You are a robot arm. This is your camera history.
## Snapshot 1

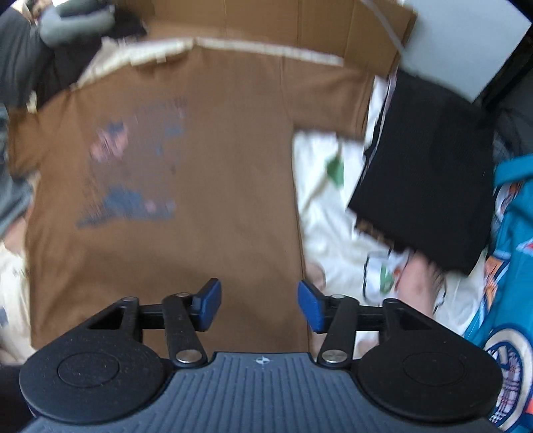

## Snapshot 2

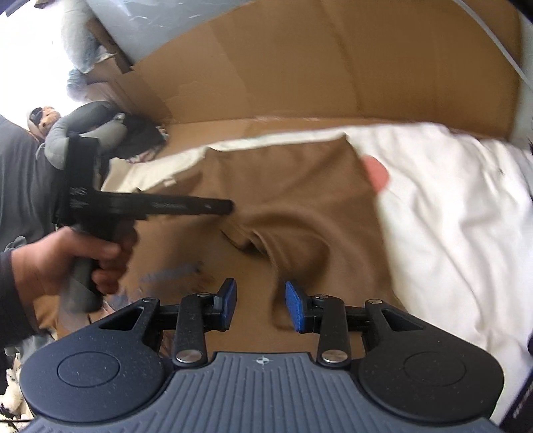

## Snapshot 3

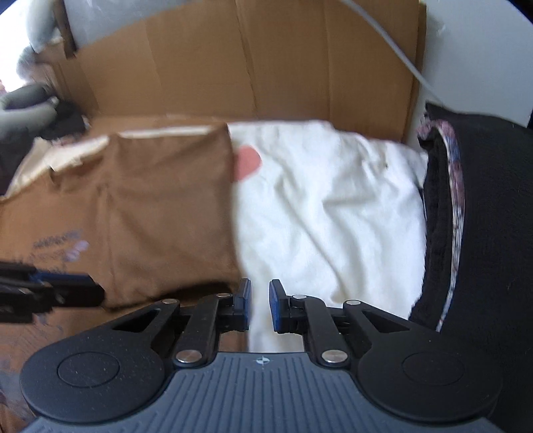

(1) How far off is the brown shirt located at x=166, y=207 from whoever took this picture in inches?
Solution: 9.2 inches
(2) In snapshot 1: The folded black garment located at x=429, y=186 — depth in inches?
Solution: 12.0 inches
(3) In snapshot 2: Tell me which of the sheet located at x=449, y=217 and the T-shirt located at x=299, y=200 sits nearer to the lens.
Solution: the sheet
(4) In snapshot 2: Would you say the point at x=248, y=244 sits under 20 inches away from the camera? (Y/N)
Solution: Y
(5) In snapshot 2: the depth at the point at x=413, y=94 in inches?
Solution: 9.5 inches
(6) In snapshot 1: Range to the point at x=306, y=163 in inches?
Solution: 15.2 inches
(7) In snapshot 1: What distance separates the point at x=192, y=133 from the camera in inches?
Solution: 16.0 inches
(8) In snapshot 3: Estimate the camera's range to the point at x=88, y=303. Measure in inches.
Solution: 5.5 inches
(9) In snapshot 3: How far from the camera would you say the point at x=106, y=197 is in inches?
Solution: 10.2 inches
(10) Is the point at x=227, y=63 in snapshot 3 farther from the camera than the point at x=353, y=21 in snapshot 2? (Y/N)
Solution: Y
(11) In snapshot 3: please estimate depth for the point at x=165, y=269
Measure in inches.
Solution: 7.4 inches
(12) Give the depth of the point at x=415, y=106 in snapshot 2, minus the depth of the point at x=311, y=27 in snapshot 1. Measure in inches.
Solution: -6.2 inches
